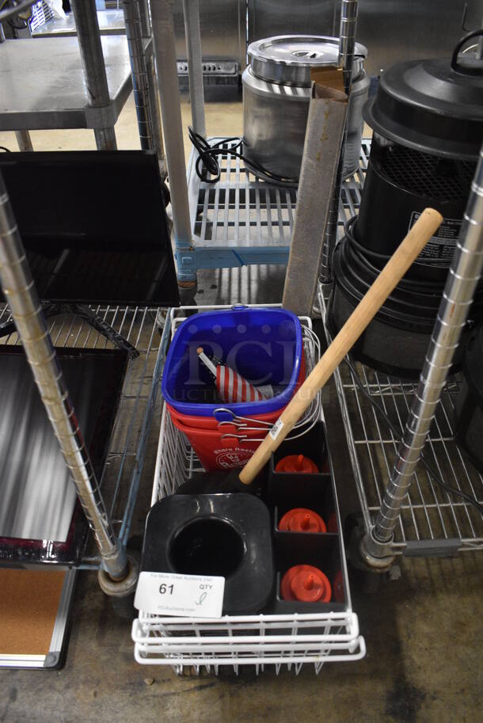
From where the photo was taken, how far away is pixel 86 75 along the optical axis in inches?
30.1

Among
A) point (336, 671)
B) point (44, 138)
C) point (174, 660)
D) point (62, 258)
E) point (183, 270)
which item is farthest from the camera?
point (44, 138)

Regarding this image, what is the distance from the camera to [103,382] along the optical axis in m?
1.01

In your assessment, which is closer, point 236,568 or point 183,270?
point 236,568

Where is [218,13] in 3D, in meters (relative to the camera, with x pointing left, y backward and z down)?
(0.12, -2.58, -1.75)

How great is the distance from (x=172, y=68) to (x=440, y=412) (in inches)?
37.3

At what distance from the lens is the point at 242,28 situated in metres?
2.63

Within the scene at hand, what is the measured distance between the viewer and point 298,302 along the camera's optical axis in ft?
3.53

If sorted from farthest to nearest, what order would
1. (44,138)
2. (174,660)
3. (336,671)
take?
1. (44,138)
2. (336,671)
3. (174,660)

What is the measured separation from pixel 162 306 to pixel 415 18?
239 centimetres

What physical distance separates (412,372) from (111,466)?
2.18 feet

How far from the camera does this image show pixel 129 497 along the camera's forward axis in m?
0.89

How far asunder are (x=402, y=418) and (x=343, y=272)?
1.18 feet

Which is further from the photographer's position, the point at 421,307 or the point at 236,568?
the point at 421,307

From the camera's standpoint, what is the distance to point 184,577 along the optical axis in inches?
26.1

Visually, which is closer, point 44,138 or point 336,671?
point 336,671

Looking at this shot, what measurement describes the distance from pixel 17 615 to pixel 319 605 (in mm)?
550

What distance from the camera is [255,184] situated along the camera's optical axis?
157 centimetres

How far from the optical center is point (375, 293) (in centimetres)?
66

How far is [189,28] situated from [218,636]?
1574 mm

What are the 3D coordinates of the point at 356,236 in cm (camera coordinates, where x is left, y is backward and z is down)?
(-23, -104, -25)

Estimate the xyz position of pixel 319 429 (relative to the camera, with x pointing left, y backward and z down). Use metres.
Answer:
(-0.13, -0.87, 0.12)

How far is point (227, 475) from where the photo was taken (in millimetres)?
855
